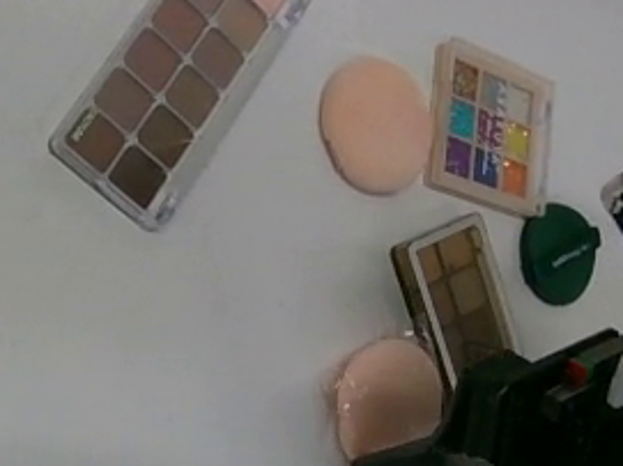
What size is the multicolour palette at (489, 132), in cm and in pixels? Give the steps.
Actual span ≈ 7.3 cm
Edges: (484, 202), (496, 58)
Span in the image = √((496 − 484)² + (202 − 58)²) = 144 px
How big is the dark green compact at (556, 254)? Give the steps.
Actual span ≈ 5.0 cm
Edges: (545, 300), (568, 206)
Span in the image = √((568 − 545)² + (300 − 206)²) = 97 px
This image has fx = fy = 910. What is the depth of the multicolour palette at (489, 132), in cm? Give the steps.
Distance from the camera = focal length × actual span / span in the image = 910 × 7.3 / 144 = 46.1 cm
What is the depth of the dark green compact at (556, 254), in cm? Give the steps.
Distance from the camera = focal length × actual span / span in the image = 910 × 5.0 / 97 = 46.9 cm
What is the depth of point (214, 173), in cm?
36.1
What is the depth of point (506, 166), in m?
0.44
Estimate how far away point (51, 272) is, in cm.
32.6
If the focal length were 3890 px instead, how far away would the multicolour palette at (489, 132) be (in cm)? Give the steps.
Distance from the camera = focal length × actual span / span in the image = 3890 × 7.3 / 144 = 197.2 cm
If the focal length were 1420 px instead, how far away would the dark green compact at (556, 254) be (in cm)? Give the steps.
Distance from the camera = focal length × actual span / span in the image = 1420 × 5.0 / 97 = 73.2 cm
